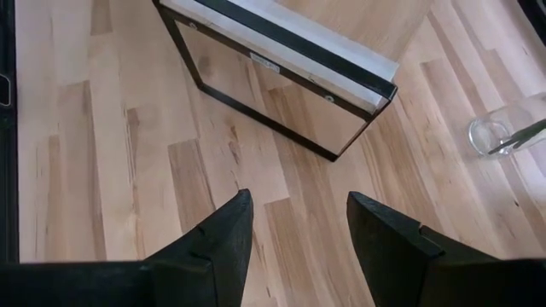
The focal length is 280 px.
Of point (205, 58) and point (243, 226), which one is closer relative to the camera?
point (243, 226)

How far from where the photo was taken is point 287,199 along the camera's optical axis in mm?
330

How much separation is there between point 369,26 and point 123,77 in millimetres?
323

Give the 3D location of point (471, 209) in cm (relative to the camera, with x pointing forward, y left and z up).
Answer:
(32.8, -23.2, -6.6)

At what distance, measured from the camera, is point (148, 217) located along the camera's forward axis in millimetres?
324

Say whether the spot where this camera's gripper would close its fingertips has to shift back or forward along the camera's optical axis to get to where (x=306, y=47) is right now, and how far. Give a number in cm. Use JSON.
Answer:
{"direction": "forward", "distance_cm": 7.1}

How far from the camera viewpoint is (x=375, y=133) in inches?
13.92

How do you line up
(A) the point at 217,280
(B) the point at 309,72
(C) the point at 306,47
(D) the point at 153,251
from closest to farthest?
(A) the point at 217,280
(C) the point at 306,47
(B) the point at 309,72
(D) the point at 153,251

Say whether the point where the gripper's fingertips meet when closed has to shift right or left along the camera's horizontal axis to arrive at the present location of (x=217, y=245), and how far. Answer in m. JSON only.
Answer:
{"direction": "left", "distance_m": 0.024}

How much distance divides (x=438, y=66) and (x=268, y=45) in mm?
287

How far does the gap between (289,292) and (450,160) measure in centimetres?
25.3

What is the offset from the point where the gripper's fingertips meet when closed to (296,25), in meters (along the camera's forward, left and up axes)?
(0.112, -0.004, 0.122)

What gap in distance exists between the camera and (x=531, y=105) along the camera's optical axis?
35.9 cm

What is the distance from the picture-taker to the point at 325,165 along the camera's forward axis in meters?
0.342

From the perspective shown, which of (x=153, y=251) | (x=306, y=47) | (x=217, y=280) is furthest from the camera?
(x=153, y=251)

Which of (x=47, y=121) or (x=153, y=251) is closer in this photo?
(x=153, y=251)

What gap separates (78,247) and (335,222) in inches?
11.78

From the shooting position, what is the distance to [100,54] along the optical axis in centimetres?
38.2

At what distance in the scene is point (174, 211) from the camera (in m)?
0.326

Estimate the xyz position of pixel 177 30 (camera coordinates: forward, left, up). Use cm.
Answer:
(25.6, 9.5, 11.6)

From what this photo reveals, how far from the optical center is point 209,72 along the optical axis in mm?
376

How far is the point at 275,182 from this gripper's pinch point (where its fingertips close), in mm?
228

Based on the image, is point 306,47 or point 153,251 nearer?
point 306,47

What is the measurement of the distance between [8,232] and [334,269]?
1.252 feet

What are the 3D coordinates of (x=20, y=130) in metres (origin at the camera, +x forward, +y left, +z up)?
(0.352, 0.334, 0.031)

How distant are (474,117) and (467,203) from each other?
11.6 centimetres

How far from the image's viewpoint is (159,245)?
31.6 centimetres
